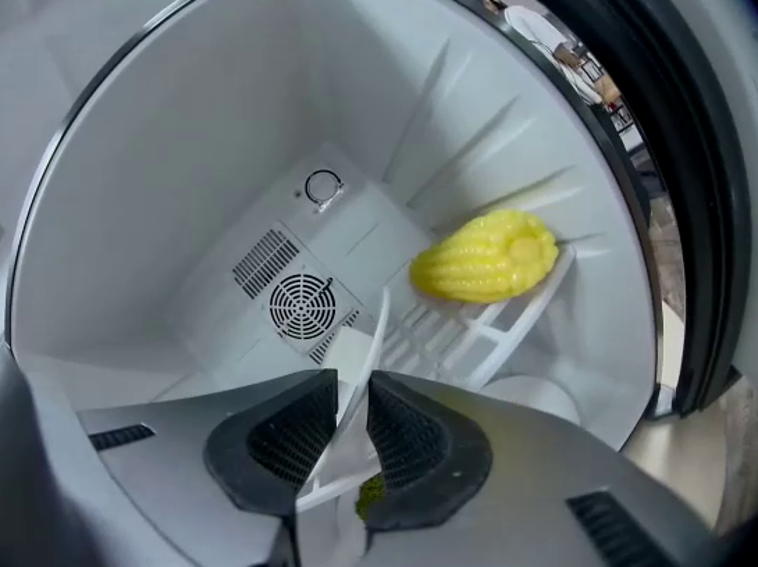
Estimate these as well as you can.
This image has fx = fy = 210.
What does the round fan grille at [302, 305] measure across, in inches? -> Looks like 3.3 inches.
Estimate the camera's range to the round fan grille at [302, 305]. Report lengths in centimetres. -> Somewhere near 24.7 centimetres.
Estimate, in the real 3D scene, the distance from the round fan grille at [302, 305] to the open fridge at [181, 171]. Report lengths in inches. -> 7.2 inches
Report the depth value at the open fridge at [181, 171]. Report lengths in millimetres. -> I'd estimate 128 millimetres.
